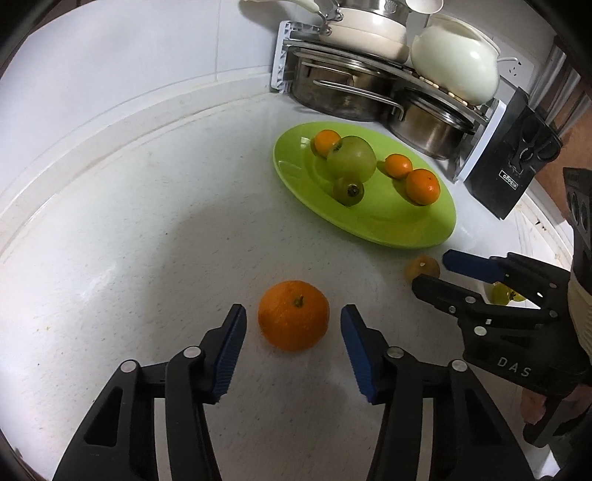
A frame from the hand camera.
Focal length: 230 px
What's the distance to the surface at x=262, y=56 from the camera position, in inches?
Approx. 12.7 in.
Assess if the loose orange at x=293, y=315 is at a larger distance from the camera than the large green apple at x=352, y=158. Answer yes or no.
No.
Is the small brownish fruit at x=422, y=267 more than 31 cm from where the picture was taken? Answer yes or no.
No.
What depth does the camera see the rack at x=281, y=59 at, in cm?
Approx. 32.6 cm.
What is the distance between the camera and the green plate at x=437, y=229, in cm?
Approx. 19.4 cm.
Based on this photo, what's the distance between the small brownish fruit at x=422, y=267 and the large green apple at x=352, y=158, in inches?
Approx. 4.5 in.
